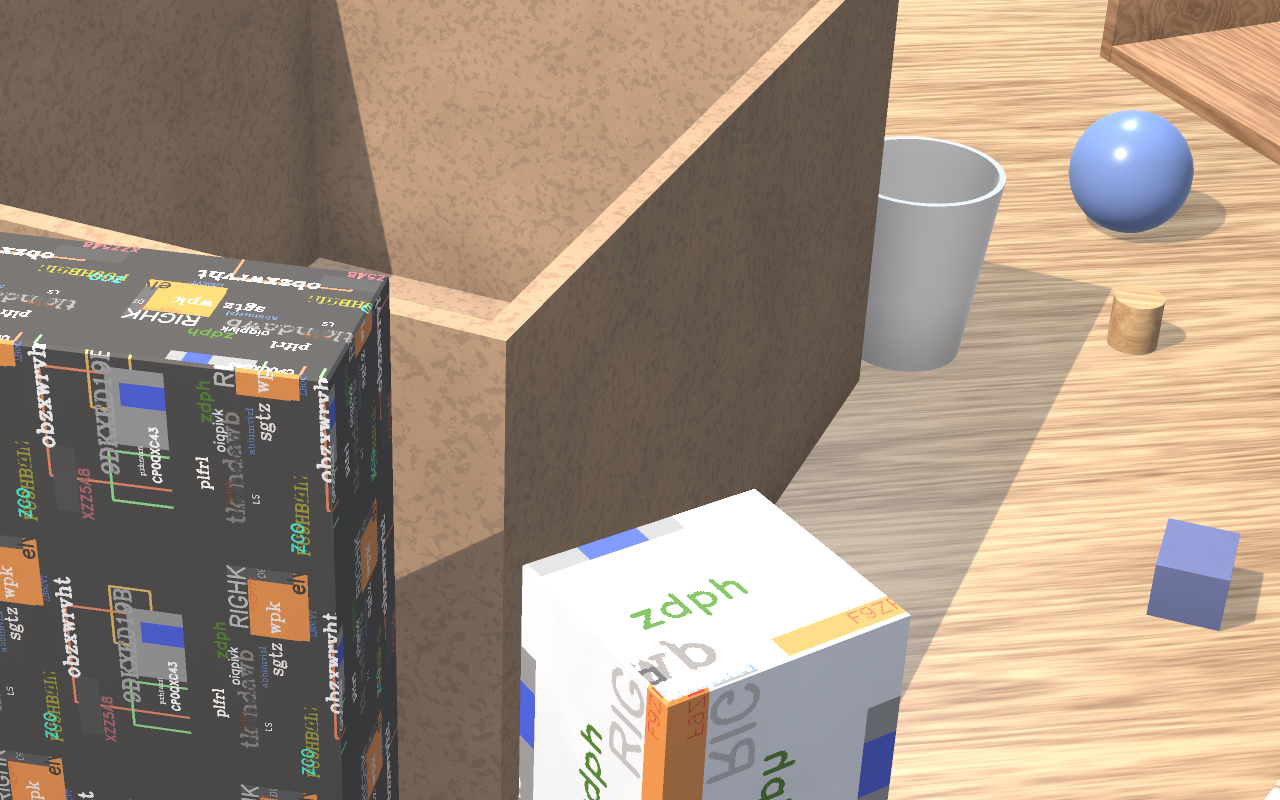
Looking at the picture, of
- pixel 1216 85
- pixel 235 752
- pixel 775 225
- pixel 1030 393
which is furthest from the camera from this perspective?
pixel 1216 85

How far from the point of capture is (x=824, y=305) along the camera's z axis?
0.976 m

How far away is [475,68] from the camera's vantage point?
1.065 m

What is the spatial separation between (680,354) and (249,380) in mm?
265

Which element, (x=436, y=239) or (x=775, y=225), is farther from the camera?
(x=436, y=239)

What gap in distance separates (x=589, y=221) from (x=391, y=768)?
0.449 meters

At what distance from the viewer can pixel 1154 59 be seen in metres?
1.424

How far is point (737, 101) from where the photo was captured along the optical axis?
31.48 inches

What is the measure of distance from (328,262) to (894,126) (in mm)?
379

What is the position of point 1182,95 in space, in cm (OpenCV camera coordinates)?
(33.7, -18.9, 138.5)

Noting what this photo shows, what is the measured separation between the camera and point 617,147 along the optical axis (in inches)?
41.54

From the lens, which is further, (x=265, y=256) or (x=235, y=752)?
(x=265, y=256)

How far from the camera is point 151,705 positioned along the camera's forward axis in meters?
0.617

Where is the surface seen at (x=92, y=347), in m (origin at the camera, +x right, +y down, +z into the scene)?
(-0.138, -0.013, 0.563)

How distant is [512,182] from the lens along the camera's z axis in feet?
3.567

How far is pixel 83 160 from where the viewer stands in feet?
3.069

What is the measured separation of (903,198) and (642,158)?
139mm

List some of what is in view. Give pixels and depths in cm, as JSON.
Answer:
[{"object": "cup", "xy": [927, 250], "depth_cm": 103.9}, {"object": "ball", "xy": [1131, 171], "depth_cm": 118.4}]
